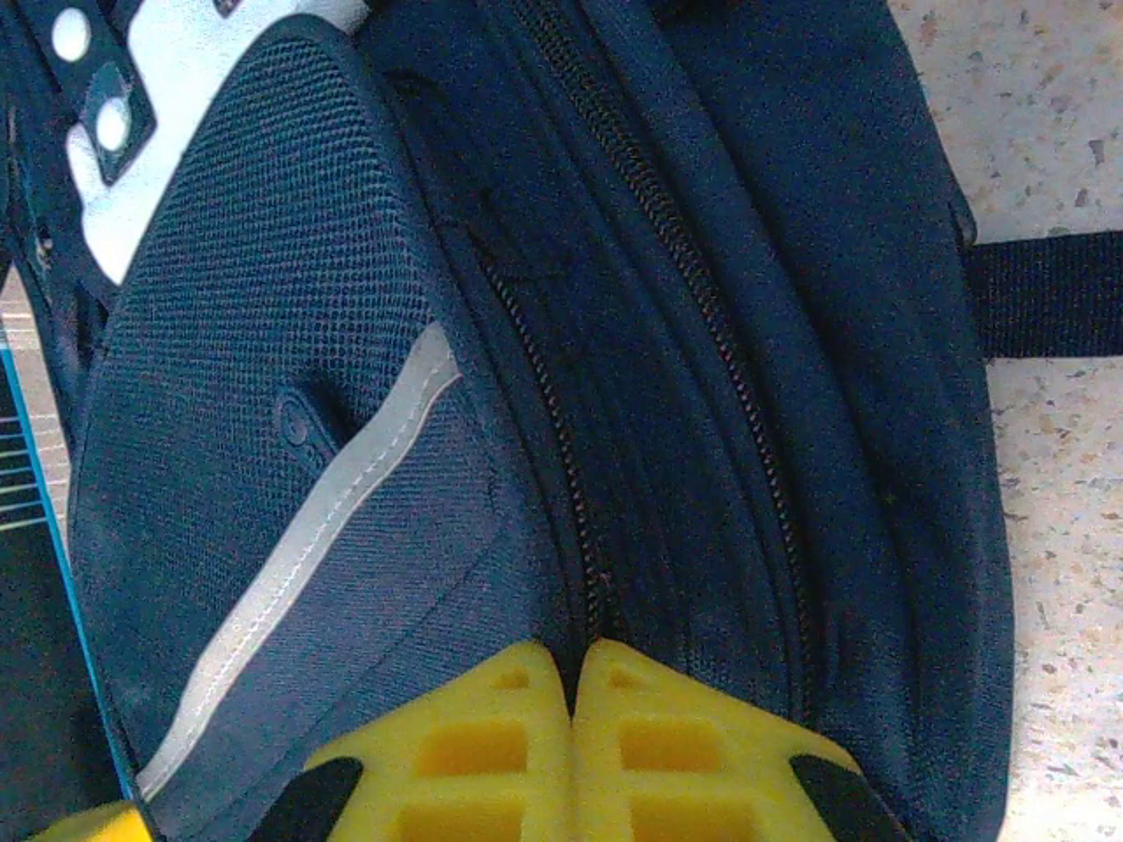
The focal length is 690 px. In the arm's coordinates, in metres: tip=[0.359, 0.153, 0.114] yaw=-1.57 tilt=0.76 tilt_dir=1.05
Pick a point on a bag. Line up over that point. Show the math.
Bag: at (281, 351)
Going straight down, the gripper lands at: (710, 602)
Offset right in the image ≈ -0.075 m
Offset up in the image ≈ 0.046 m
Image right, in the arm's axes = (cos(yaw), sin(yaw)) = (cos(-1.57), sin(-1.57)) = (0.001, -1.000)
Image up, in the arm's axes = (-sin(yaw), cos(yaw)) = (1.000, 0.001)
Move = offset right * image right + offset up * image up = -0.075 * (0.001, -1.000) + 0.046 * (1.000, 0.001) = (0.046, 0.075) m
Goal = tip + move = (0.359, 0.153) + (0.046, 0.075) = (0.405, 0.228) m
Length of the move = sqrt(0.046^2 + 0.075^2) = 0.088 m
Already lined up (within 0.02 m)? 0.088 >= 0.02, so no
